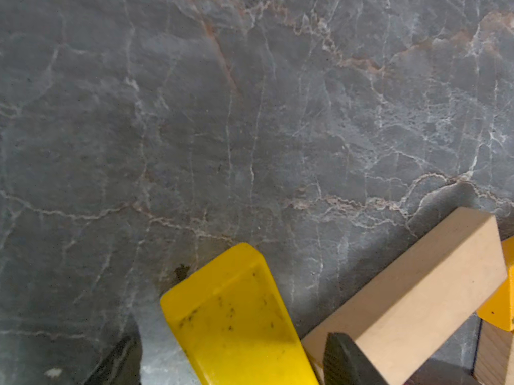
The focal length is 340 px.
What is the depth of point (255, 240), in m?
0.107
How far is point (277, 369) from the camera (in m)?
0.098
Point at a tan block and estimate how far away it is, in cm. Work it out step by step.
Location: (411, 307)
Opposite edges: (384, 269), (445, 341)
Apparent size = sqrt((445 - 384)^2 + (341 - 269)^2) = 94 px
True size: about 3.4 cm
Depth = focal length * true size / apparent size = 340 * 3.4 / 94 = 12.3 cm
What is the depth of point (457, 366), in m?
0.157
